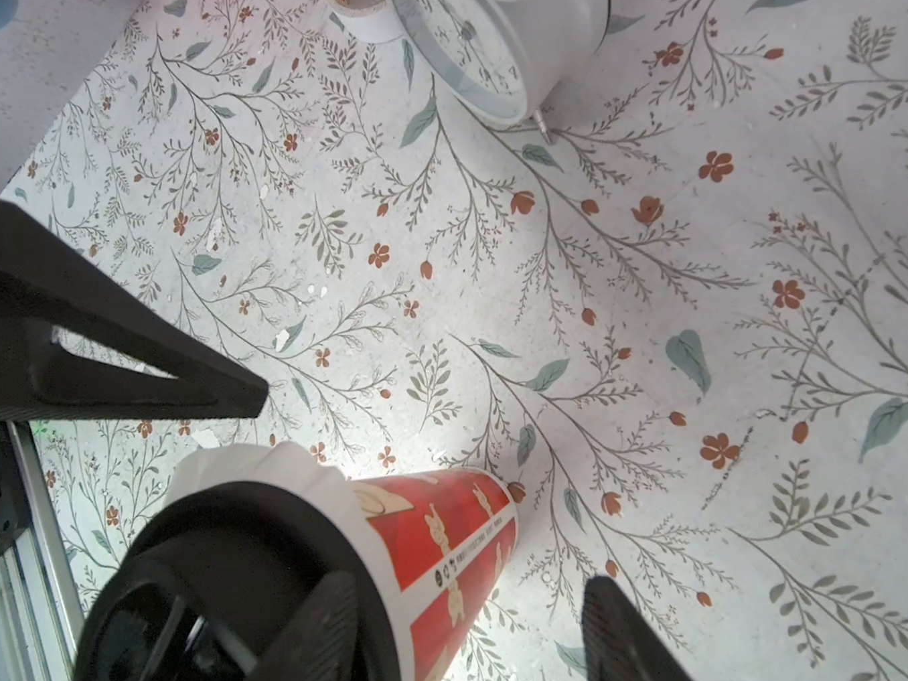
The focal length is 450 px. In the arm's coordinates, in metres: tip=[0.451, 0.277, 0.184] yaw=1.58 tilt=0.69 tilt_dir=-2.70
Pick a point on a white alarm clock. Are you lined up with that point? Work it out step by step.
White alarm clock: pixel (502, 19)
Going straight down, the gripper lands at: (568, 492)
Gap right in the picture ≈ -0.011 m
Gap up in the picture ≈ 0.197 m
Picture right, in the arm's axes = (cos(yaw), sin(yaw)) = (cos(1.58), sin(1.58)) = (-0.009, 1.000)
Picture up, in the arm's axes = (-sin(yaw), cos(yaw)) = (-1.000, -0.009)
Move = gap right × picture right + gap up × picture up = -0.011 × (-0.009, 1.000) + 0.197 × (-1.000, -0.009) = (-0.197, -0.013) m
New position = tip + move = (0.451, 0.277) + (-0.197, -0.013) = (0.254, 0.264) m
Length of the move = √((-0.197)² + (-0.013)²) = 0.197 m
Lined up (within 0.02 m)? 0.197 ≥ 0.02, so no
